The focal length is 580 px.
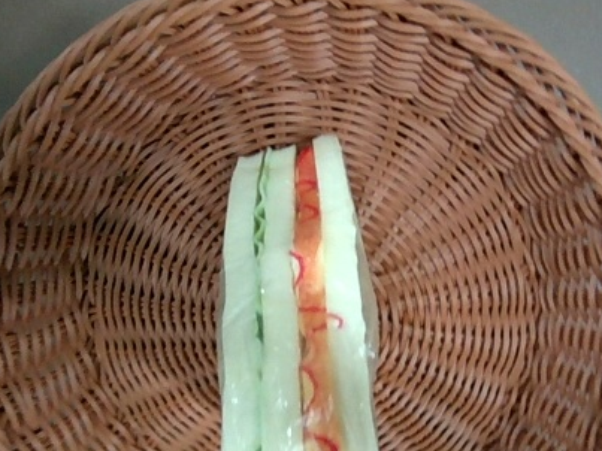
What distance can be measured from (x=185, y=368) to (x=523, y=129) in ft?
0.621

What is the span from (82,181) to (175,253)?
5.1 cm

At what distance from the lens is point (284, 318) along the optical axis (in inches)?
7.31

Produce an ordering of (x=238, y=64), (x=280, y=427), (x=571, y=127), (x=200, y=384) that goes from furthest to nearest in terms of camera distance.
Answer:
1. (x=200, y=384)
2. (x=238, y=64)
3. (x=571, y=127)
4. (x=280, y=427)

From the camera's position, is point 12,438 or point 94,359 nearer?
point 12,438

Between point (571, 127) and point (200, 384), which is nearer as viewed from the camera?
point (571, 127)

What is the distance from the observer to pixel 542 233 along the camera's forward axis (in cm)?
25.4

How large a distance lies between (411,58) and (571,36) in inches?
3.51

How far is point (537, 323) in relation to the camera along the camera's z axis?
0.872ft

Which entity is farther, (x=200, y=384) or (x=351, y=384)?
(x=200, y=384)

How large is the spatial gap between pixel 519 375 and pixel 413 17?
170 mm

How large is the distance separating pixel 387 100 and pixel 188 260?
118mm

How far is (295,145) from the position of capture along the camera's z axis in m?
0.263

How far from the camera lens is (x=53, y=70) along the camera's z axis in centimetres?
23.0

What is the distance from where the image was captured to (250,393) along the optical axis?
0.592 ft

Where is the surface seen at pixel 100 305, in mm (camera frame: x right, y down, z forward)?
(-94, 38, 283)

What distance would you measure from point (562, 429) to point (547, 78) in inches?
6.02

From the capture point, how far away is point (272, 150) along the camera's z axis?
0.242 metres

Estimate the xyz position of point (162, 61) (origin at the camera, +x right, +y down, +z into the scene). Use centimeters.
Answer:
(-5.5, -6.5, 24.0)

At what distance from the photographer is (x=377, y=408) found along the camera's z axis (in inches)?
10.80

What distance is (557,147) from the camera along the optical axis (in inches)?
8.81

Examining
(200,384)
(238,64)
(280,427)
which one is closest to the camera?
(280,427)

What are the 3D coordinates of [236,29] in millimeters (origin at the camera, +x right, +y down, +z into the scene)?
(-24, -76, 233)
